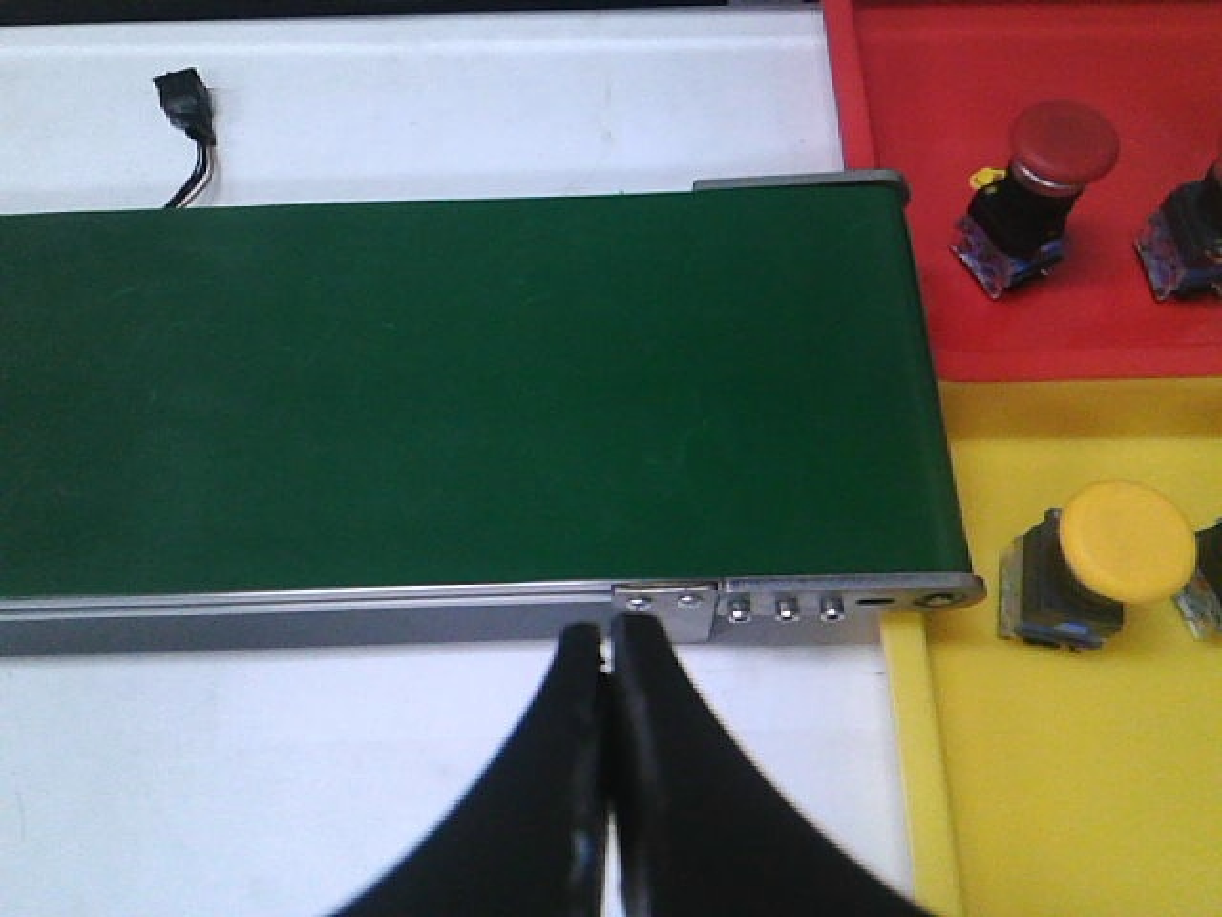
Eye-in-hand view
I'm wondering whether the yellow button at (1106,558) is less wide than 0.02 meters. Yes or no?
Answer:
no
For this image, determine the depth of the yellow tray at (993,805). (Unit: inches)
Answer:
Depth: 13 inches.
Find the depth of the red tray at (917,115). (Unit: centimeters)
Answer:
Its depth is about 45 centimeters.
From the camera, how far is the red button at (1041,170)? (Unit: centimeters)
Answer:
Looks like 34 centimeters.
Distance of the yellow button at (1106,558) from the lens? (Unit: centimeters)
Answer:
Approximately 28 centimeters.
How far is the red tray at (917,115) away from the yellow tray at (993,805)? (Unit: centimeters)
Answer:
It comes to 31 centimeters.
